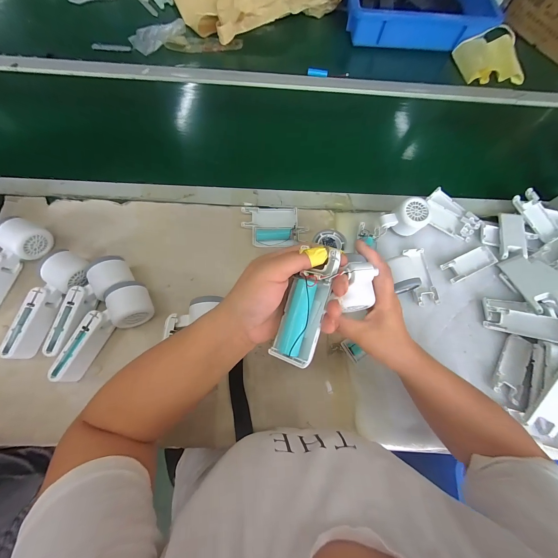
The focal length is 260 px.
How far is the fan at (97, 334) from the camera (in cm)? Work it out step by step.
Edges: (47, 377), (147, 290)
Physical size ≈ 20.2 cm
Apparent size = sqrt((147 - 47)^2 + (377 - 290)^2) = 133 px
Depth = focal length * physical size / apparent size = 260 * 20.2 / 133 = 39.5 cm
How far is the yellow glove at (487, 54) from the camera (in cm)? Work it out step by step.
Edges: (451, 54), (516, 54)
Physical size ≈ 17.2 cm
Apparent size = 516 - 451 = 65 px
Depth = focal length * physical size / apparent size = 260 * 17.2 / 65 = 68.8 cm
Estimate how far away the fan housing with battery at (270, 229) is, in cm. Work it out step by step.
Edges: (241, 226), (305, 228)
Physical size ≈ 11.7 cm
Apparent size = sqrt((305 - 241)^2 + (228 - 226)^2) = 64 px
Depth = focal length * physical size / apparent size = 260 * 11.7 / 64 = 47.5 cm
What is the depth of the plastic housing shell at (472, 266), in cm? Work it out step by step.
Edges: (441, 270), (488, 247)
Physical size ≈ 9.5 cm
Apparent size = sqrt((488 - 441)^2 + (270 - 247)^2) = 52 px
Depth = focal length * physical size / apparent size = 260 * 9.5 / 52 = 47.5 cm
